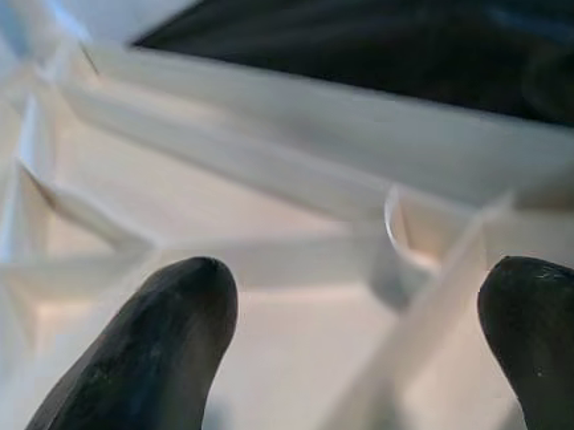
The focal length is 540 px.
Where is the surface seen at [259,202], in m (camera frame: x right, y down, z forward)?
(-0.013, -0.006, 0.252)

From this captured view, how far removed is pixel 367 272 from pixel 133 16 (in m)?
0.466

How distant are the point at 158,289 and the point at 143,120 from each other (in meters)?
0.271

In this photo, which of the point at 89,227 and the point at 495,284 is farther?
the point at 89,227

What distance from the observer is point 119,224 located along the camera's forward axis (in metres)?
0.270

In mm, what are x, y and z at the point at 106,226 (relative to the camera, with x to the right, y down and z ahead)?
(-91, 6, 276)

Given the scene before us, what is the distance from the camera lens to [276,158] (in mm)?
257

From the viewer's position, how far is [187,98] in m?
0.344

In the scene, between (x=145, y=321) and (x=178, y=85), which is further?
(x=178, y=85)

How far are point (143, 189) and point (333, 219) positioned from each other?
0.115 m

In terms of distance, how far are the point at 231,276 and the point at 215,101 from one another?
241mm

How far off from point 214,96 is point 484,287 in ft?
0.844

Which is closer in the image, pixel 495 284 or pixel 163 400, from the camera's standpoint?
pixel 163 400

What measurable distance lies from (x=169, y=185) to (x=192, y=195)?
0.070 feet

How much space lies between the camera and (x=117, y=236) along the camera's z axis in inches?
10.64

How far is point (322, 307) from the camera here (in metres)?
0.193

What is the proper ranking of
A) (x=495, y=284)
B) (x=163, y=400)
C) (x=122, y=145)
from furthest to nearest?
(x=122, y=145)
(x=495, y=284)
(x=163, y=400)

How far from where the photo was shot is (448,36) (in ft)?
1.119

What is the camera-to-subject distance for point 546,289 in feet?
0.263

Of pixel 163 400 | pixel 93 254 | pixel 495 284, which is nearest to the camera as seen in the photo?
pixel 163 400

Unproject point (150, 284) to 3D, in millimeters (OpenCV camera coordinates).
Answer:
(-21, 11, 85)

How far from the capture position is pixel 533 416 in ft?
0.270

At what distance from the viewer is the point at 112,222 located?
0.898 ft
